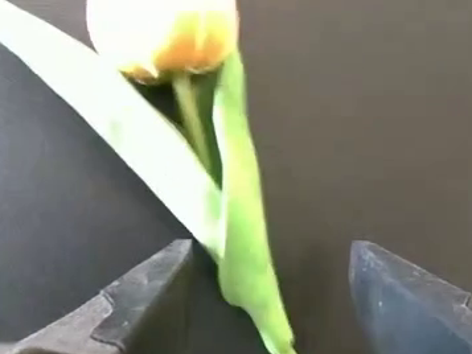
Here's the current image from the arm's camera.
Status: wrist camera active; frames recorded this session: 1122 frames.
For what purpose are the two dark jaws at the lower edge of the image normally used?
Grasping and holding objects

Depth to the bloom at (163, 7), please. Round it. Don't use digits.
Nine centimetres.

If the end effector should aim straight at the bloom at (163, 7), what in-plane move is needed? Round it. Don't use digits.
Left three centimetres and up six centimetres.

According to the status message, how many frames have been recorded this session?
The status message reports that 1122 frames have been recorded this session.

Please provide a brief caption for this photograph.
A flower between two gripper fingers

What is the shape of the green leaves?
Long, narrow and tapering

